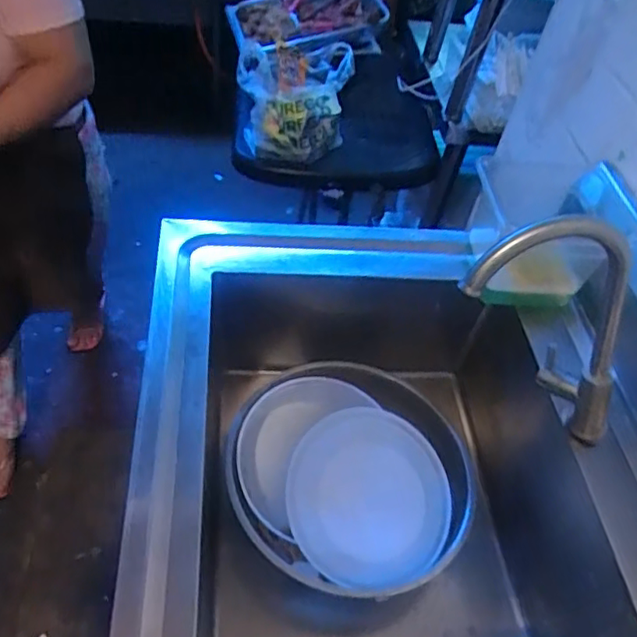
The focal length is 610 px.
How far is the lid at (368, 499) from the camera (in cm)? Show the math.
Edge pixels: (368, 406), (368, 591)
Actual span ≈ 22.5 cm
Span in pixels = 591 - 406 = 185 px
Distance from the camera = focal length * actual span / span in pixels = 610 * 22.5 / 185 = 74.2 cm
